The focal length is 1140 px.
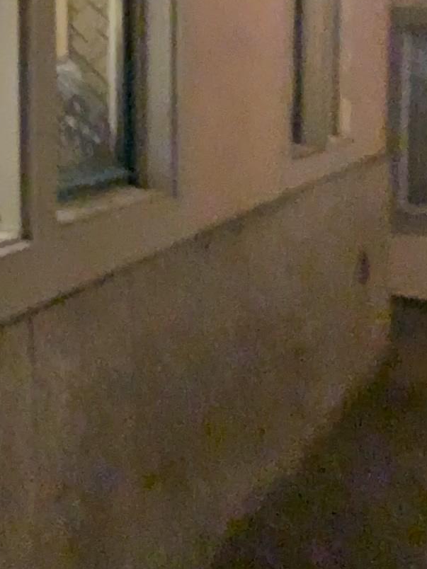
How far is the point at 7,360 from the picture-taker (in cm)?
223

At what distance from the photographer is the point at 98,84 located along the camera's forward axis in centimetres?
313

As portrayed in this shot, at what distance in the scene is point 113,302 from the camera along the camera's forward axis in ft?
9.12

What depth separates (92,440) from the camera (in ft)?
8.80

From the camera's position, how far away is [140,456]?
3007 millimetres

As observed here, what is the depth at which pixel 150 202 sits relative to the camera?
3070mm
